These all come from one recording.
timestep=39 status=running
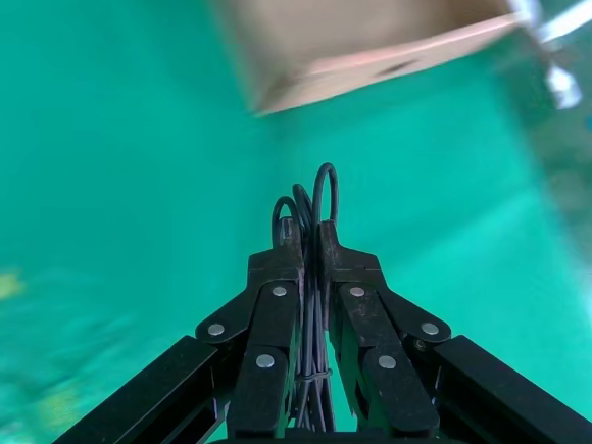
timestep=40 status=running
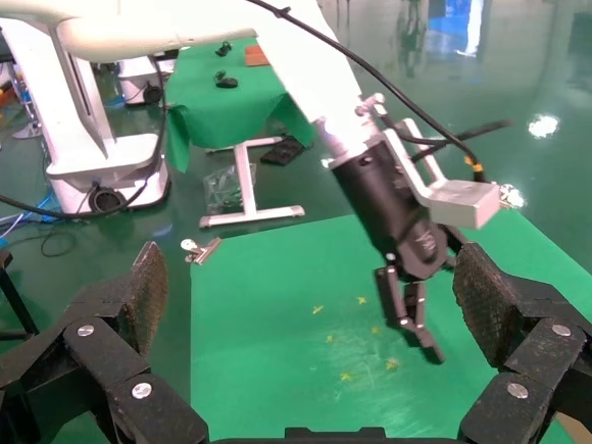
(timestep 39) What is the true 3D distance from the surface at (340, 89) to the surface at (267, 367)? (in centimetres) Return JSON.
{"estimate_cm": 20.4}
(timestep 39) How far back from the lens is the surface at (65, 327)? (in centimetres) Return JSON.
{"estimate_cm": 19.2}
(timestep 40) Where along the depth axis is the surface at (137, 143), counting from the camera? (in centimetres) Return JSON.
{"estimate_cm": 228.7}
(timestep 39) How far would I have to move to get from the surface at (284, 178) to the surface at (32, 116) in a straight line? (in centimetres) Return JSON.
{"estimate_cm": 12.9}
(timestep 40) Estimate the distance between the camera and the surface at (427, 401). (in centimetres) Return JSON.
{"estimate_cm": 50.3}
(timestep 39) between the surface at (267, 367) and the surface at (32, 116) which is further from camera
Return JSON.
{"estimate": "surface at (32, 116)"}
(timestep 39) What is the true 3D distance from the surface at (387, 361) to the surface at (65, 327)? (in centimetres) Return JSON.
{"estimate_cm": 16.1}
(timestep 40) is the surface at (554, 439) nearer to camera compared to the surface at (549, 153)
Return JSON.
{"estimate": true}
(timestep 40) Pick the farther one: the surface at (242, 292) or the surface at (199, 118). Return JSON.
{"estimate": "surface at (199, 118)"}
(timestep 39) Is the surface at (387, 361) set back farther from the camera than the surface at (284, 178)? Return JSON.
{"estimate": false}
